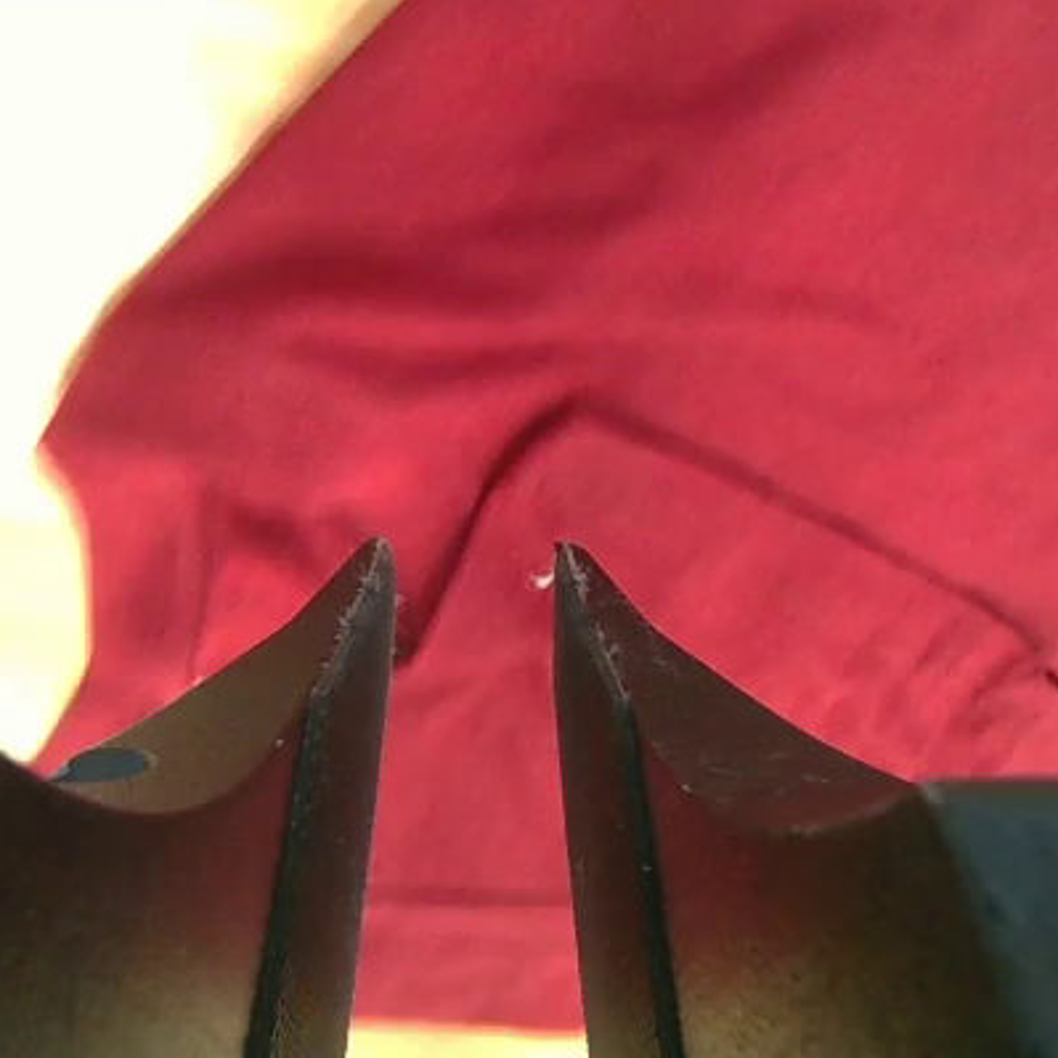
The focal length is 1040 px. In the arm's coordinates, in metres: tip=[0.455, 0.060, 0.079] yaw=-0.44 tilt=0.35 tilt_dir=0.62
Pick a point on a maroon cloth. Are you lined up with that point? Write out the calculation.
Maroon cloth: at (799, 229)
Where the gripper would land: (419, 376)
Gap right in the image ≈ 0.075 m
Gap up in the image ≈ 0.023 m
Image right, in the arm's axes = (cos(yaw), sin(yaw)) = (cos(-0.44), sin(-0.44)) = (0.905, -0.426)
Image up, in the arm's axes = (-sin(yaw), cos(yaw)) = (0.426, 0.905)
Move = gap right × image right + gap up × image up = 0.075 × (0.905, -0.426) + 0.023 × (0.426, 0.905) = (0.078, -0.011) m
Goal = tip + move = (0.455, 0.060) + (0.078, -0.011) = (0.533, 0.049) m
Distance to move = √(0.078² + (-0.011)²) = 0.079 m
Lined up (within 0.02 m)? 0.079 ≥ 0.02, so no
